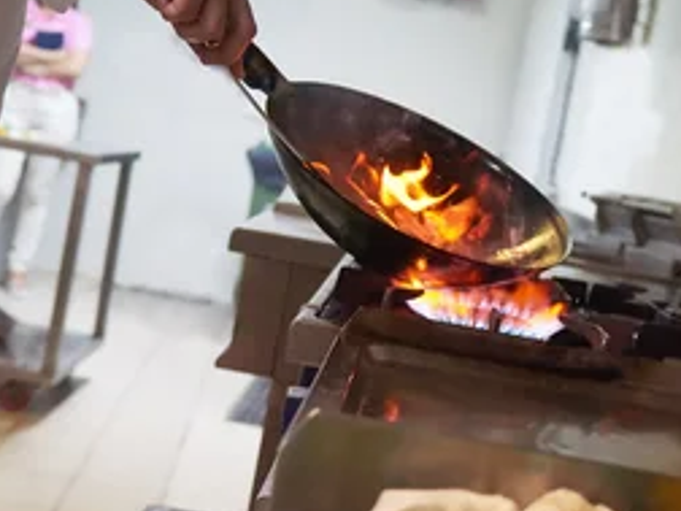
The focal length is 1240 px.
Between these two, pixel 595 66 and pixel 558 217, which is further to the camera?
pixel 595 66

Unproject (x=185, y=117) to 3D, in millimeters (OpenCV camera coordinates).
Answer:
(-657, -588, 5334)

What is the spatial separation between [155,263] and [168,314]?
461 mm

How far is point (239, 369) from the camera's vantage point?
1.59 metres

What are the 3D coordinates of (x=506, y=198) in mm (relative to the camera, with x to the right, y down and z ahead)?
(167, -57, 1233)

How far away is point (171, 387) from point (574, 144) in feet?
4.87

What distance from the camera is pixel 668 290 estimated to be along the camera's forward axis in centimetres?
177

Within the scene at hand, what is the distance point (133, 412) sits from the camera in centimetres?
351

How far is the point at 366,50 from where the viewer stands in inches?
207

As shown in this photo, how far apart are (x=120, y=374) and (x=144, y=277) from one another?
1.59 meters

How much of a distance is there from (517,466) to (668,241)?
56.6 inches

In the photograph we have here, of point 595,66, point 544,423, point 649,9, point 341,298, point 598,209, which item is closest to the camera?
point 544,423

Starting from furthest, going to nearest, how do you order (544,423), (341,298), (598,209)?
1. (598,209)
2. (341,298)
3. (544,423)

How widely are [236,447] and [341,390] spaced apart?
2579 mm

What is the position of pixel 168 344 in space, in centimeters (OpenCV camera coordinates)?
(-61, 32, 449)

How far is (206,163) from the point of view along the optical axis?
5.36 metres

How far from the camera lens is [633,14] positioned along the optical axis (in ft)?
9.92

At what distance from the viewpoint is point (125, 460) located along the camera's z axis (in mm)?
3056

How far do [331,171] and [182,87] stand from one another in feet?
14.1

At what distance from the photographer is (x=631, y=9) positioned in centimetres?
303

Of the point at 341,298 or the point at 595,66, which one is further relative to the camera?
the point at 595,66

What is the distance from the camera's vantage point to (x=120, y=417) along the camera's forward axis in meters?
3.44

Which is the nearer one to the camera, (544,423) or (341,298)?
(544,423)
